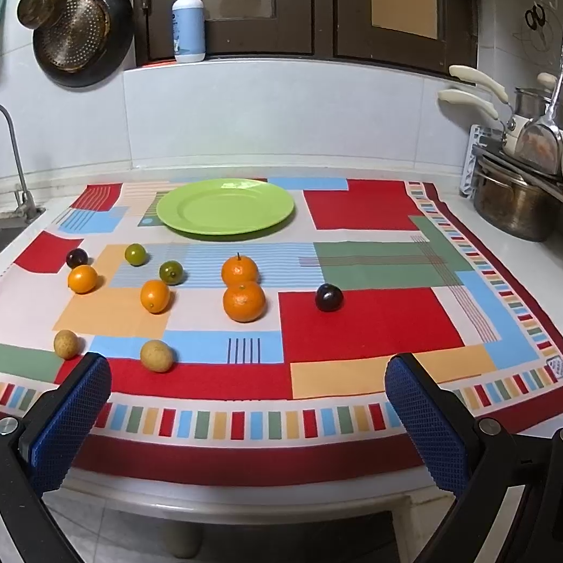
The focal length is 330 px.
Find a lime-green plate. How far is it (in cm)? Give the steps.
Location: (212, 207)
Opposite edges: (156, 209), (293, 204)
Size in pixels = sqrt((293 - 156)^2 + (209 - 204)^2) = 137 px
True size ≈ 21.6 cm
Depth = focal length * true size / size in pixels = 330 * 21.6 / 137 = 52.0 cm
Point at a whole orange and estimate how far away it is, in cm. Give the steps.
Location: (245, 302)
Opposite edges: (224, 307), (264, 297)
Size in pixels = sqrt((264 - 224)^2 + (307 - 297)^2) = 41 px
True size ≈ 4.0 cm
Depth = focal length * true size / size in pixels = 330 * 4.0 / 41 = 32.2 cm
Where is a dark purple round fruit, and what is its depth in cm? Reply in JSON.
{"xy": [329, 297], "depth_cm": 32.1}
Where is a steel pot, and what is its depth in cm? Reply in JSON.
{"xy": [517, 207], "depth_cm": 44.6}
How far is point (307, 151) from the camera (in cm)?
61.7
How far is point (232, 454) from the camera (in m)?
0.20
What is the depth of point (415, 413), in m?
0.08
